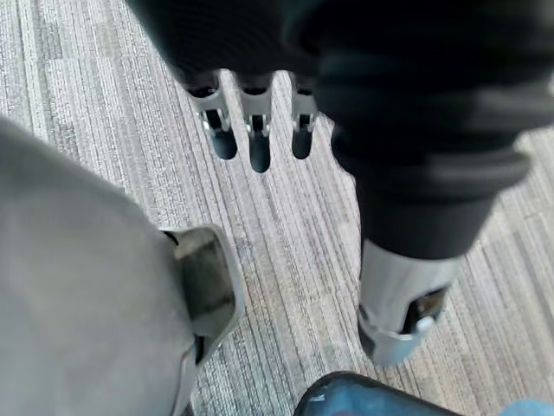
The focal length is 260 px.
Which would the camera see as farther away: point (x=54, y=35) or point (x=156, y=17)? Tell me briefly. -> Of point (x=54, y=35) and point (x=156, y=17), the more remote from the camera is point (x=54, y=35).
If you stretched a string from point (x=143, y=321) straight to point (x=414, y=332), how long would it be, in cm? Tell me briefly. -> Straight-line distance, point (x=143, y=321) to point (x=414, y=332): 8.1 cm.
Which is farther out, point (x=37, y=74) or point (x=496, y=268)? Tell me briefly. -> Between point (x=496, y=268) and point (x=37, y=74), the one that lies farther from the camera is point (x=496, y=268).
Which object, point (x=143, y=321) or point (x=541, y=172), has more distance to the camera? Tell me briefly. -> As for point (x=143, y=321) and point (x=541, y=172), the farther away is point (x=541, y=172).
Give the depth of point (x=414, y=332) relative to the camera. Measure in cm. Tell me briefly. -> Seen from the camera, point (x=414, y=332) lies at a depth of 7.4 cm.
